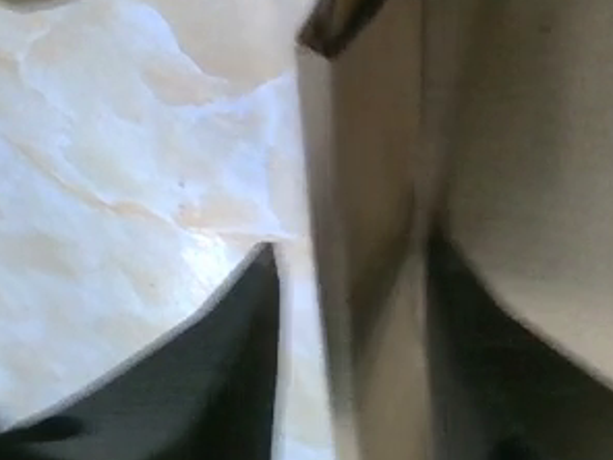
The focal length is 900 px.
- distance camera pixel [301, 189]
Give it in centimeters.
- 16.1 cm
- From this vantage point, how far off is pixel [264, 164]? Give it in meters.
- 0.159 m
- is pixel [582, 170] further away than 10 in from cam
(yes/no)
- no
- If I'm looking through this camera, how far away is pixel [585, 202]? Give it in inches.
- 5.4 in
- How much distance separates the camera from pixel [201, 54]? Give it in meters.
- 0.146 m
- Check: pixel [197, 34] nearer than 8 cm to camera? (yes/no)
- no
